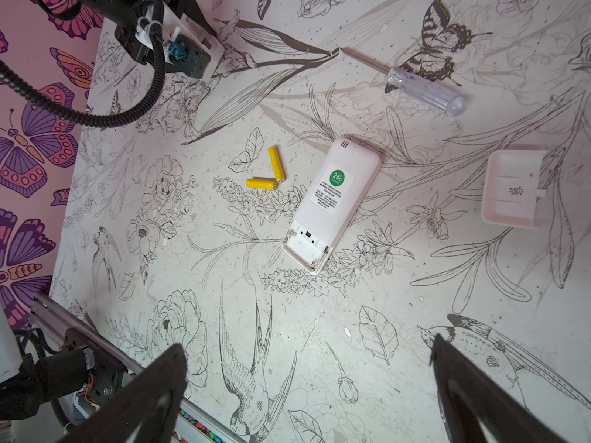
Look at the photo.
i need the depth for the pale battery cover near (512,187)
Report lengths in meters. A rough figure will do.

Roughly 0.18 meters.

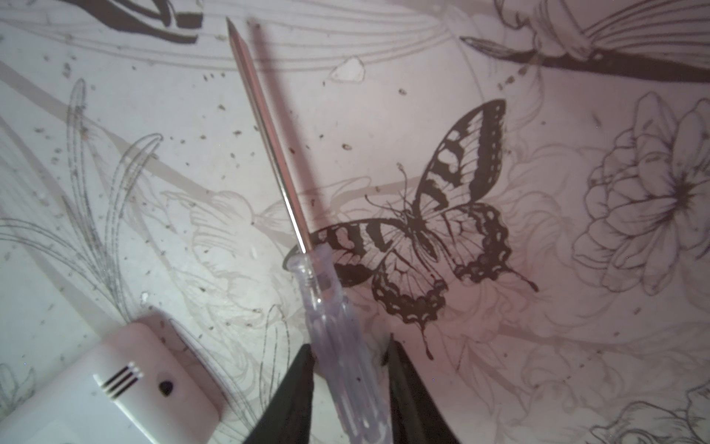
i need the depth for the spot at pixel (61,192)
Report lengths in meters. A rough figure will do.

Roughly 0.09 meters.

